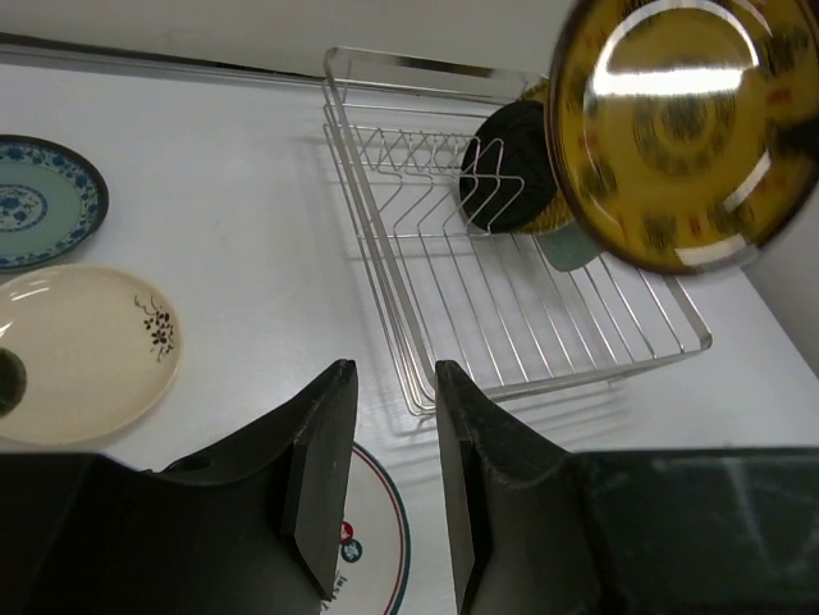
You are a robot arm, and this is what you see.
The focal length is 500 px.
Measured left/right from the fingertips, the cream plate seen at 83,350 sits 9.9 inches to the left.
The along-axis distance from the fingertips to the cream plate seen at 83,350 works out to 5.6 inches.
